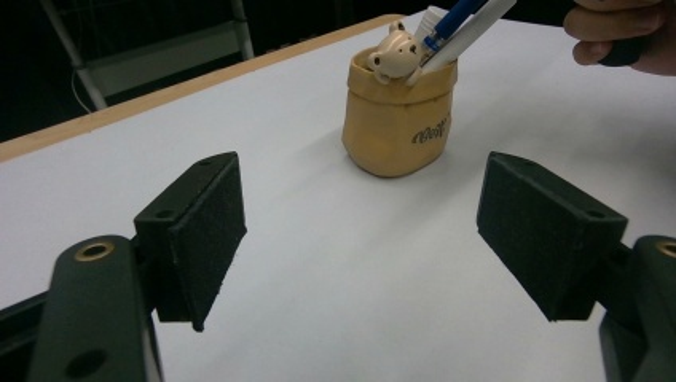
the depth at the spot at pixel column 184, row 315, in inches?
3.0 inches
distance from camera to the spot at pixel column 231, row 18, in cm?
183.2 centimeters
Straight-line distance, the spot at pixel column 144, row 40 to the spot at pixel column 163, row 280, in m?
2.150 meters
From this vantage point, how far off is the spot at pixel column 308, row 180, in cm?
27.0 centimeters
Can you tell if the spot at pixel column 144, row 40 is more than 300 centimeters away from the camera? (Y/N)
N
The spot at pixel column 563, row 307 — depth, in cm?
8.2 centimeters
